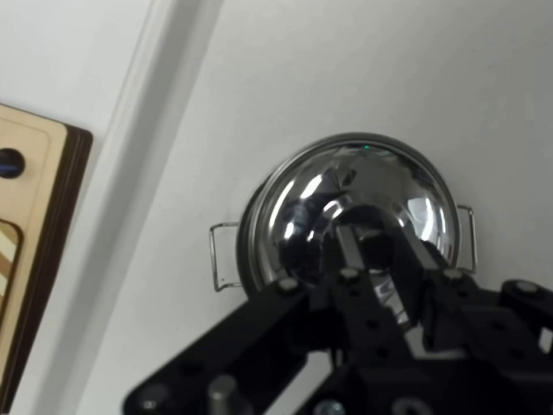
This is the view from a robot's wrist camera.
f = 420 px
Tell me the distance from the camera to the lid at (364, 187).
approximately 7 inches
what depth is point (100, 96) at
approximately 10 inches
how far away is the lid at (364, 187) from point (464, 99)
approximately 4 inches
